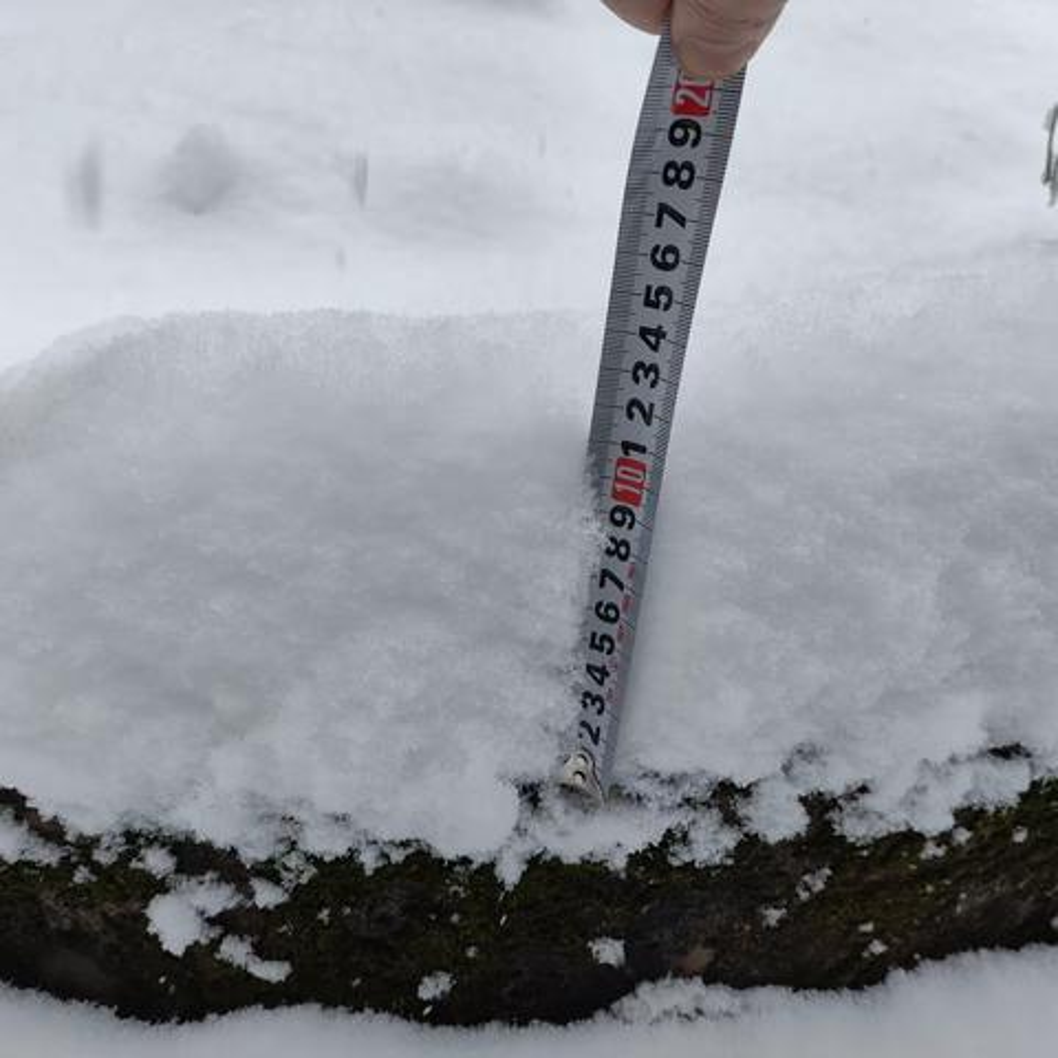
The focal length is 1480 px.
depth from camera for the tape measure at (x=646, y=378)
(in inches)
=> About 15.9 inches.
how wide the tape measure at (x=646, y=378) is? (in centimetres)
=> About 2.0 centimetres.
